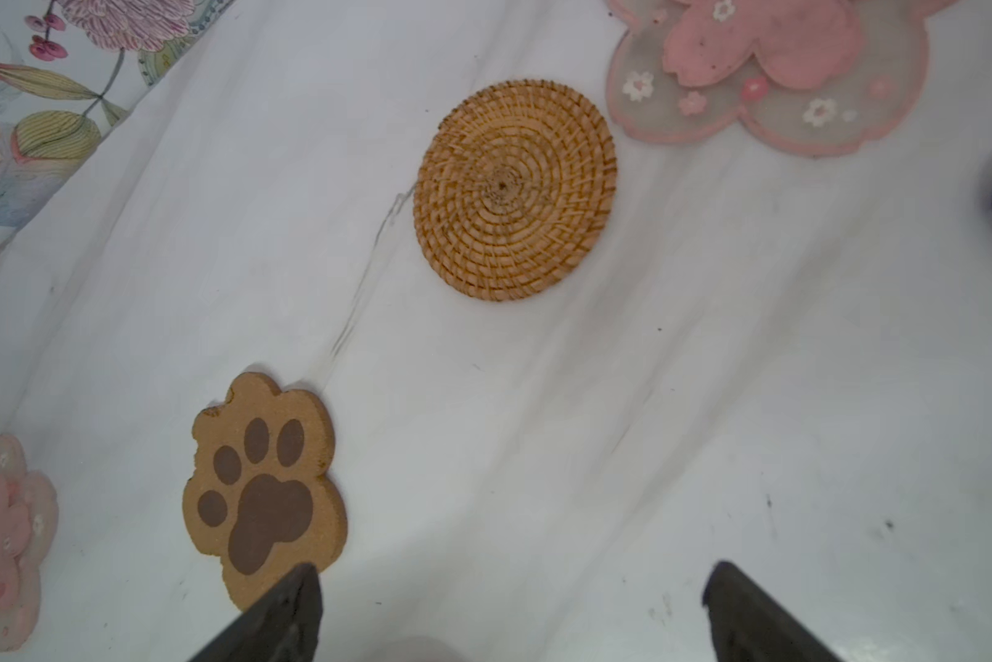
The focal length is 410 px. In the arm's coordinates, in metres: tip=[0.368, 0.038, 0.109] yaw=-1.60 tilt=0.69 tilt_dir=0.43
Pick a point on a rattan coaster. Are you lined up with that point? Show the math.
Rattan coaster: pixel (514, 194)
Where the gripper would land if lowered vertically: (579, 501)
Error right in the image ≈ -0.028 m
Error up in the image ≈ 0.138 m
Image right, in the arm's axes = (cos(yaw), sin(yaw)) = (cos(-1.60), sin(-1.60)) = (-0.029, -1.000)
Image up, in the arm's axes = (-sin(yaw), cos(yaw)) = (1.000, -0.029)
Move = error right × image right + error up × image up = -0.028 × (-0.029, -1.000) + 0.138 × (1.000, -0.029) = (0.139, 0.024) m
Goal = tip + move = (0.368, 0.038) + (0.139, 0.024) = (0.507, 0.062) m
Length of the move = √(0.139² + 0.024²) = 0.141 m
Lined up (within 0.02 m)? 0.141 ≥ 0.02, so no
